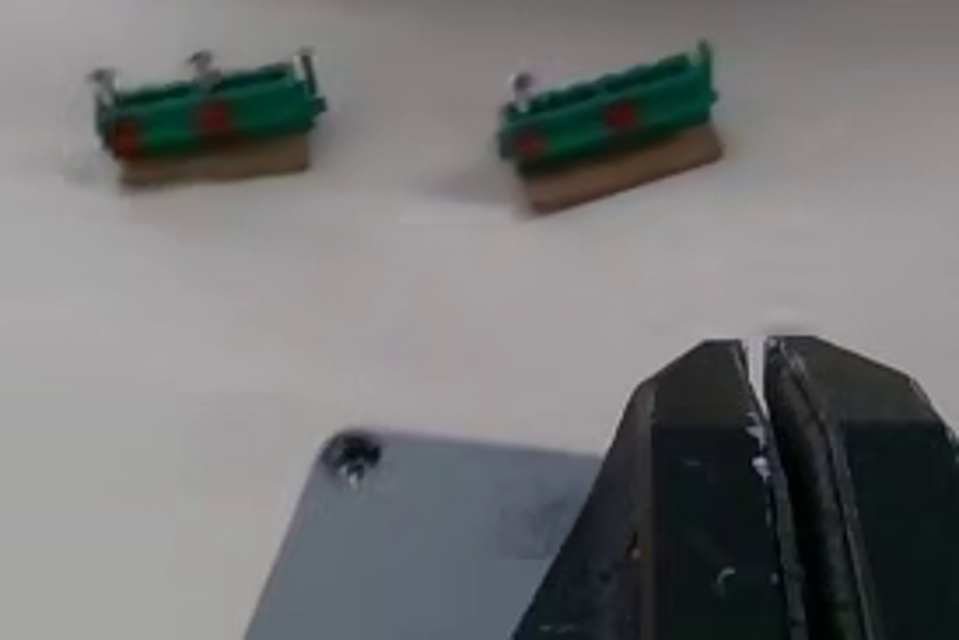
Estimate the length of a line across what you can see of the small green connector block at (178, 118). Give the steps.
True span ≈ 4.8 cm
Endpoints: (99, 125), (323, 107)
Span in the image = √((323 - 99)² + (125 - 107)²) = 225 px
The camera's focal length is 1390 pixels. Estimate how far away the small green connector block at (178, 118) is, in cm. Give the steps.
Depth = focal length × true span / span in the image = 1390 × 4.8 / 225 = 29.7 cm
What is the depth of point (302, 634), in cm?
16.1
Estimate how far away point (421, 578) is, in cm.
16.7
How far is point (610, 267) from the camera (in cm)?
28.2
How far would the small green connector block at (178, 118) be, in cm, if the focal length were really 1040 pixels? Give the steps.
Depth = focal length × true span / span in the image = 1040 × 4.8 / 225 = 22.2 cm
